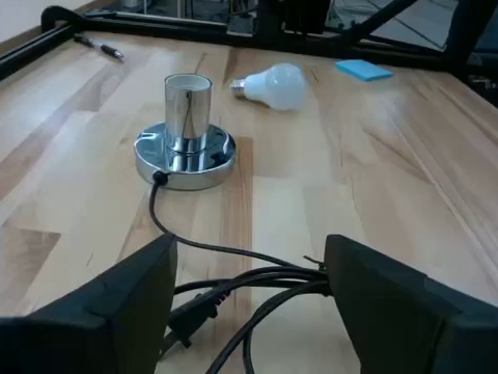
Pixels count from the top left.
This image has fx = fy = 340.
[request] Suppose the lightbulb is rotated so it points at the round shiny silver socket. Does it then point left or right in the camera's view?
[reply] left
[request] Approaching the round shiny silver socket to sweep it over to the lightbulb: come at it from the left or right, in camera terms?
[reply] left
